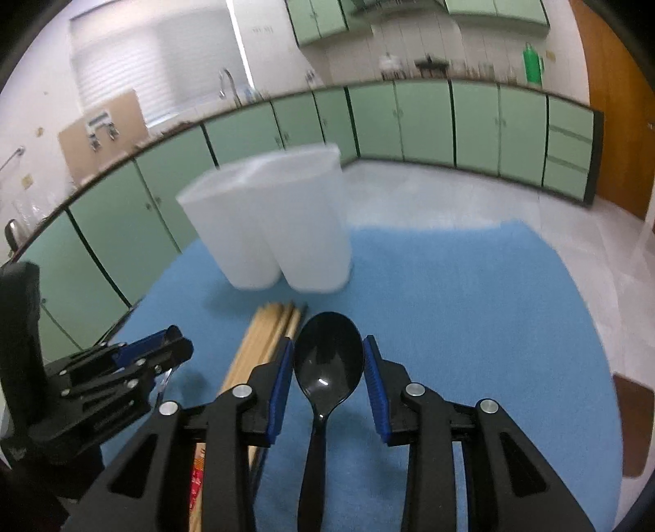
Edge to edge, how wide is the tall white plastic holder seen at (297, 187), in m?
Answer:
0.071 metres
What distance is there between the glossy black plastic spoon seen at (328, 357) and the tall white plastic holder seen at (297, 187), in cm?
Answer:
11.3 centimetres
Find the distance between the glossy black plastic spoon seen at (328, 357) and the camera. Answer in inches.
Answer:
4.3 inches
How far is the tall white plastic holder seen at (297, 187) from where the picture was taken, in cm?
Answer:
16.3 centimetres
